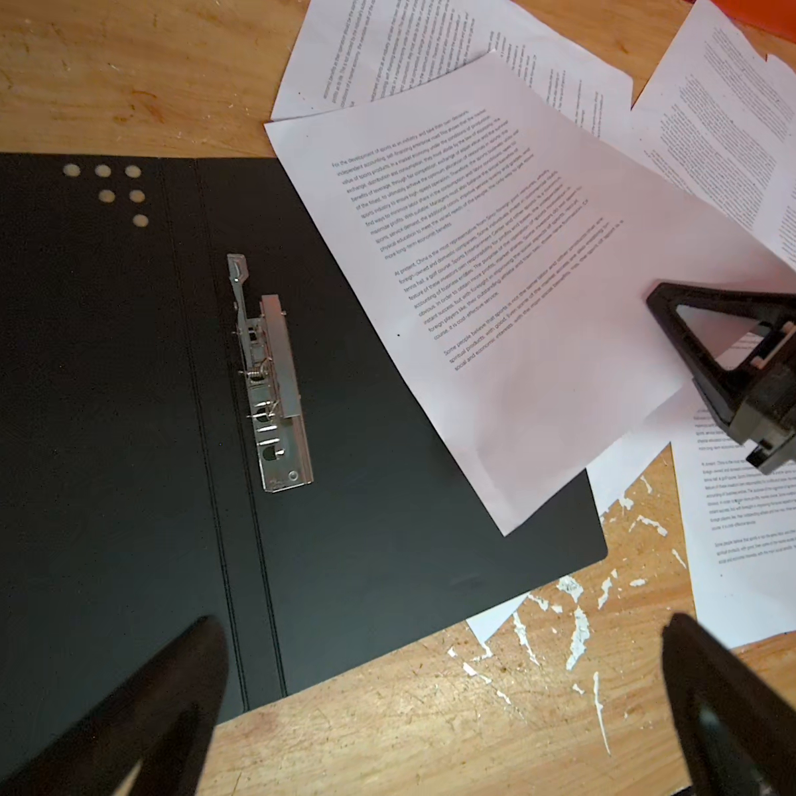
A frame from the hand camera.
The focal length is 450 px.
- Tell me whether the jaws would still fall short of the metal clip seen at (282, 457) once pushed 4 in along their axis.
[A] Yes
[B] No
- [A]
- Tell me which way, left or right, the TCP should go for the metal clip seen at (282, 457).
[A] right
[B] left
- [B]
- Lateral offset direction of the sheet seen at (371, 48) relative to the TCP: left or right?
[A] left
[B] right
- [A]
- Teleop check — nudging the hand 10 in forward, would it still be short of the sheet seen at (371, 48)?
[A] No
[B] Yes
- [B]
